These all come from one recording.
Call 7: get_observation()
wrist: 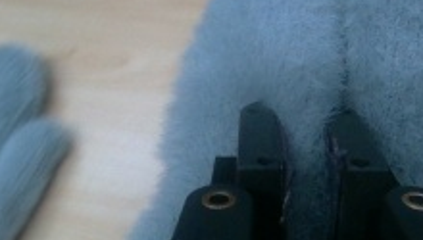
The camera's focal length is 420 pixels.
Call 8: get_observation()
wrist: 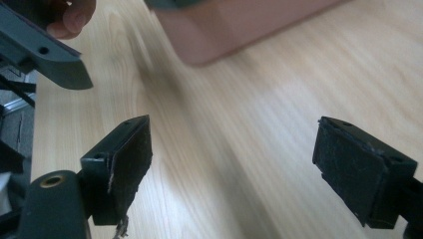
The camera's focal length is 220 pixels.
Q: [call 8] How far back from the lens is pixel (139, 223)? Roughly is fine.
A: ~17 cm
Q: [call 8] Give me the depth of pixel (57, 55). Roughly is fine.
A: ~8 cm
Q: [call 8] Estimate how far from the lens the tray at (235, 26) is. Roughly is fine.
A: ~21 cm
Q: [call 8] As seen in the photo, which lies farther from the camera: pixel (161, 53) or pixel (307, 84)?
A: Pixel (161, 53)
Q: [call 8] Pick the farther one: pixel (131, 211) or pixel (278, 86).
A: Pixel (278, 86)
